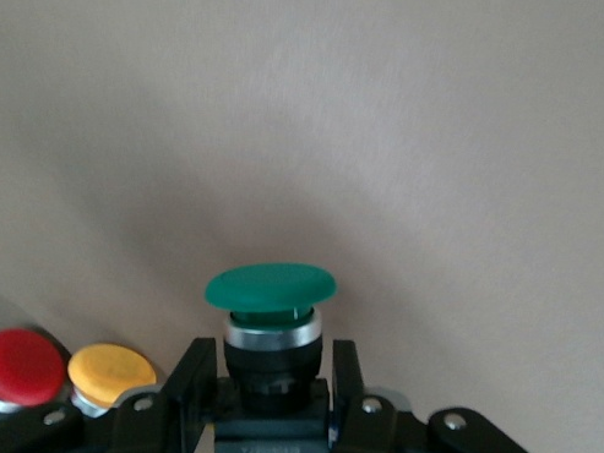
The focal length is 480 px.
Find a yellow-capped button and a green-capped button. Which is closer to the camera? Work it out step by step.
Yellow-capped button: at (110, 371), depth ≈ 21.2 cm
Green-capped button: at (270, 288), depth ≈ 13.9 cm
Compare the depths: 13.9 < 21.2
Closer: green-capped button
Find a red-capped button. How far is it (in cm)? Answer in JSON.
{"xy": [20, 364], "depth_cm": 20.5}
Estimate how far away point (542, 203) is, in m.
0.226
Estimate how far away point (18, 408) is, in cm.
20.1
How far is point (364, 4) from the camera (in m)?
0.220
